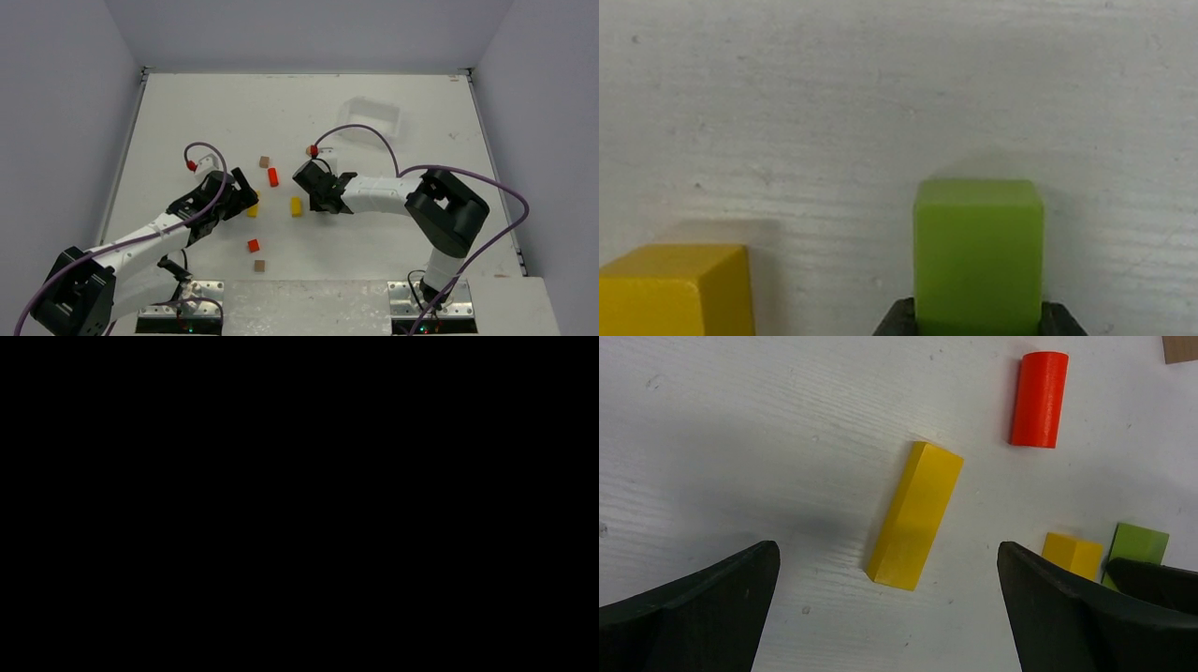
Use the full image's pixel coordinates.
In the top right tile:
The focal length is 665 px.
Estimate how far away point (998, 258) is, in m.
0.122
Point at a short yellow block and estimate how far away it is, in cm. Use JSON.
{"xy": [675, 326], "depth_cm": 13.1}
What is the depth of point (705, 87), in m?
0.141
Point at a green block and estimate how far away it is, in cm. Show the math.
Position in the image: (977, 234)
Opposite edges: (916, 309), (1040, 309)
Apparent size = 1040 - 916 = 124 px
Real size ≈ 2.3 cm
Depth = focal length × real size / apparent size = 665 × 2.3 / 124 = 12.3 cm
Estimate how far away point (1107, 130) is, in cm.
14.1
